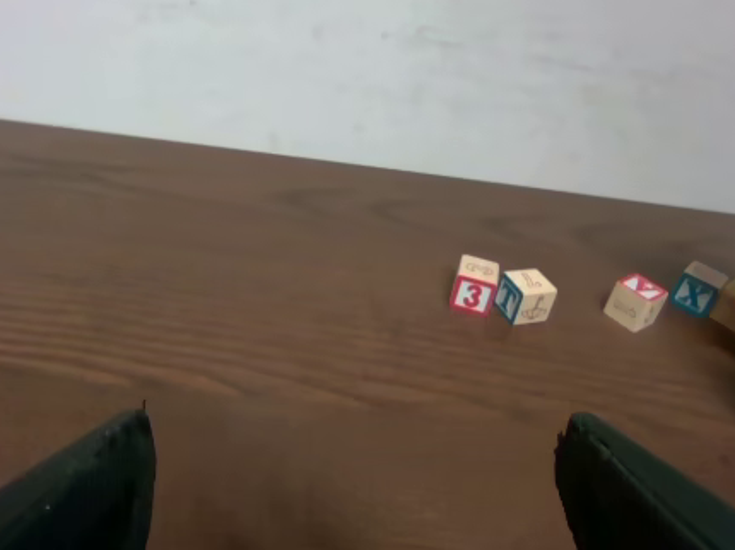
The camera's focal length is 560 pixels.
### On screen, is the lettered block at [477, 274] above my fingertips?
yes

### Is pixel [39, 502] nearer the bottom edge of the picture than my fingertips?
yes

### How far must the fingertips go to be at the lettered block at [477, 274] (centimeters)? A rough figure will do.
32

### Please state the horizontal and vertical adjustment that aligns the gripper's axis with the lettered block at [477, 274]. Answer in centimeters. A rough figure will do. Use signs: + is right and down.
[9, 13]

